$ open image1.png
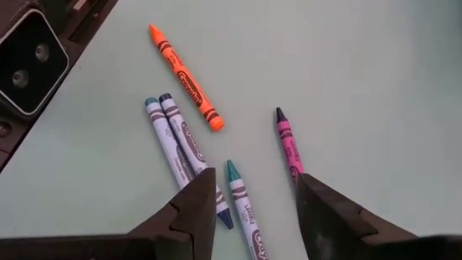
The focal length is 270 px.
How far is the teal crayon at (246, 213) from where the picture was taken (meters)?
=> Approx. 0.157 m.
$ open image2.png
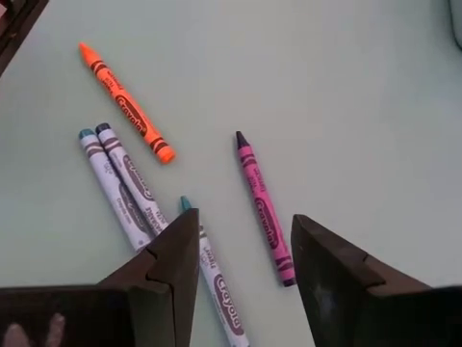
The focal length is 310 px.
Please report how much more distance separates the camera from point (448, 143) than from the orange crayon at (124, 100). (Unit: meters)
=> Approx. 0.071 m.
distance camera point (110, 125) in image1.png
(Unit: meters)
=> Approx. 0.166 m.
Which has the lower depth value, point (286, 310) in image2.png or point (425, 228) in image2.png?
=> Point (286, 310) in image2.png.
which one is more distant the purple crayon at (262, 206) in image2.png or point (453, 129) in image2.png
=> Point (453, 129) in image2.png.
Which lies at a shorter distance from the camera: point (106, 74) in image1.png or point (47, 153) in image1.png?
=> Point (47, 153) in image1.png.
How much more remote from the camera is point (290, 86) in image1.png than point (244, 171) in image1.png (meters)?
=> Approx. 0.037 m.
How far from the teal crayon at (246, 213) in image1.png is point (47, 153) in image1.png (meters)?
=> Approx. 0.116 m.
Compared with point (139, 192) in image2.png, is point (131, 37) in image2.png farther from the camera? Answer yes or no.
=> Yes.
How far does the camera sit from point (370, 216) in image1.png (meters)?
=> Approx. 0.073 m.
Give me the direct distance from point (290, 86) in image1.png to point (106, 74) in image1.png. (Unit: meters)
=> Approx. 0.131 m.
